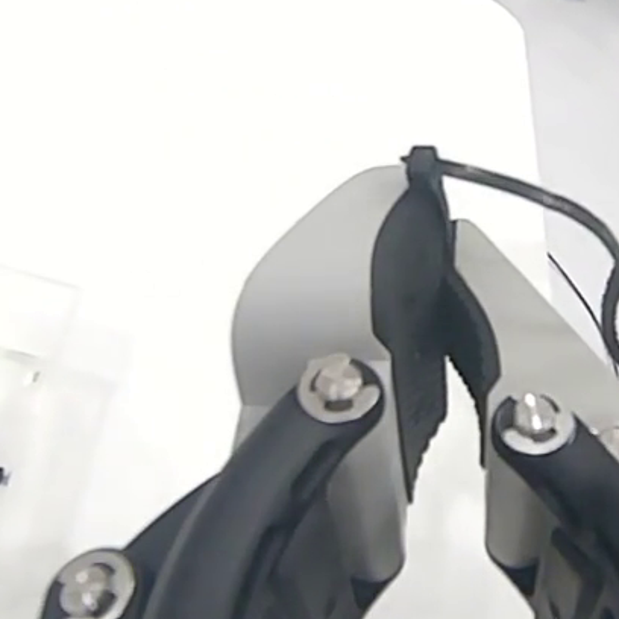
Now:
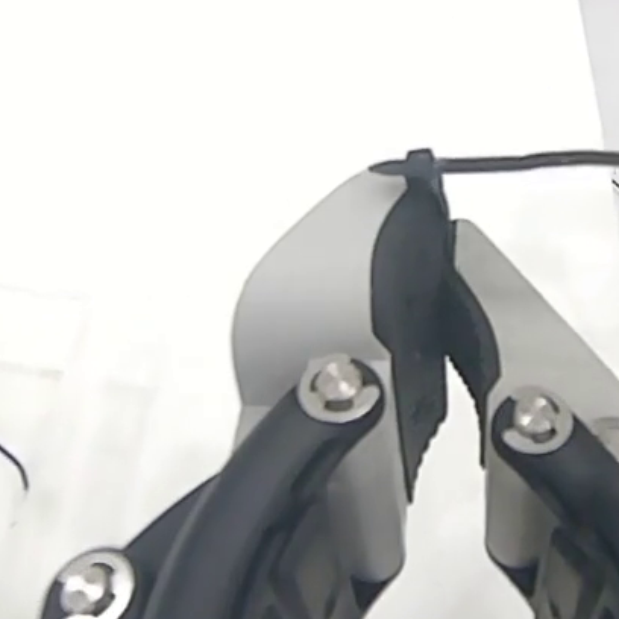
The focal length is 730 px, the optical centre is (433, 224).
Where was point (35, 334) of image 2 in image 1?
[4, 315]
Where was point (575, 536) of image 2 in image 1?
on the gripper
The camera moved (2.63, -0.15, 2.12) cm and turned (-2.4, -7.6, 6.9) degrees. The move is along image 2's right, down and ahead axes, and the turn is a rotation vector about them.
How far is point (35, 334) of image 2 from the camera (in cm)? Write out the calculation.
Match in image 1: (4, 315)
Lens distortion: too large to triangulate
Estimated depth ≈ 24.8 cm
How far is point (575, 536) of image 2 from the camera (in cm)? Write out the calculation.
Match in image 1: it moves with the camera, so can't triangulate
Estimated depth ≈ 7.6 cm
